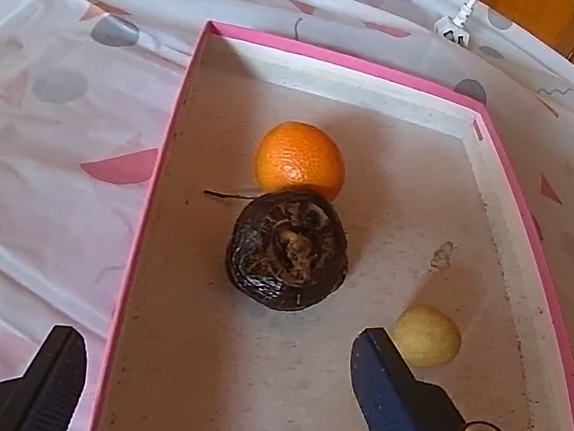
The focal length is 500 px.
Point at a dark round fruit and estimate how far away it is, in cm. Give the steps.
Location: (285, 258)
Endpoints: (226, 250), (346, 250)
Span in pixels = 346 - 226 = 120 px
Real span ~ 4.5 cm
Depth = focal length * real span / span in pixels = 500 * 4.5 / 120 = 18.8 cm
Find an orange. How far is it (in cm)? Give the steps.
Location: (294, 155)
Endpoints: (256, 153), (343, 164)
Span in pixels = sqrt((343 - 256)**2 + (164 - 153)**2) = 88 px
Real span ~ 3.6 cm
Depth = focal length * real span / span in pixels = 500 * 3.6 / 88 = 20.5 cm
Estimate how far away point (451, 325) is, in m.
0.172
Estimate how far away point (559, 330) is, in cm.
17.6
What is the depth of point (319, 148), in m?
0.198
